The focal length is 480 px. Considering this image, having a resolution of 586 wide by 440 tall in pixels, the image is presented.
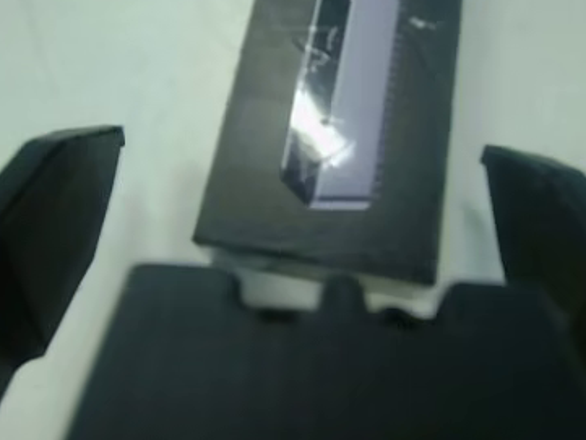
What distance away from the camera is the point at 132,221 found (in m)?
0.13

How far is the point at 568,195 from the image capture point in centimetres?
8.2

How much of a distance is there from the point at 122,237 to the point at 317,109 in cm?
6.2

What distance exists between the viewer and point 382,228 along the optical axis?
10.4 cm

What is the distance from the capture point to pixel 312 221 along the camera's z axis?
0.10 metres

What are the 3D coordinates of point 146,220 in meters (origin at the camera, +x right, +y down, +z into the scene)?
(-0.039, 0.000, 0.130)

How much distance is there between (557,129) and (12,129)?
15.6cm

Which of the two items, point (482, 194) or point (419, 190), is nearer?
point (419, 190)

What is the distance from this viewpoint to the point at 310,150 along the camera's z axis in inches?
4.29

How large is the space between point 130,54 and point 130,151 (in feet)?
0.10

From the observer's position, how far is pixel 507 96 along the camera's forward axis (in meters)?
0.14

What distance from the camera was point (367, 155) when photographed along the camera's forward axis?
0.11 metres

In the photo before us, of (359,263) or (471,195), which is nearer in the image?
(359,263)

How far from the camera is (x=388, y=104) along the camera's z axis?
111mm

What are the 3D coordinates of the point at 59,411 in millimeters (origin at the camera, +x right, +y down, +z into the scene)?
(-56, 45, 119)

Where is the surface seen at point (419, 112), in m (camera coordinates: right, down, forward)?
(0.030, -0.025, 0.110)

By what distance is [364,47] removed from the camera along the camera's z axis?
115 mm

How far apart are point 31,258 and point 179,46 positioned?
3.45 inches

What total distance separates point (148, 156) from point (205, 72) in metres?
0.03
